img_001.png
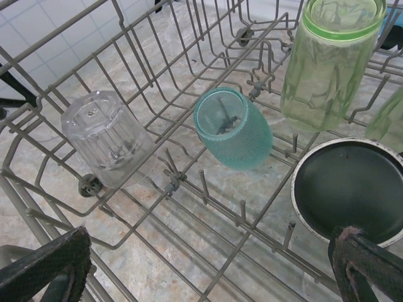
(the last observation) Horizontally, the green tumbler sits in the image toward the right.
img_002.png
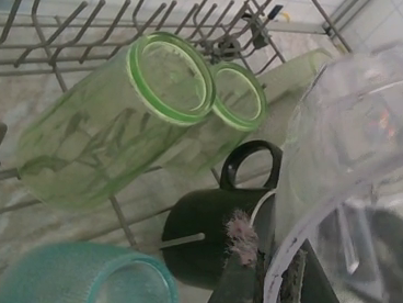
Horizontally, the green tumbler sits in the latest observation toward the left.
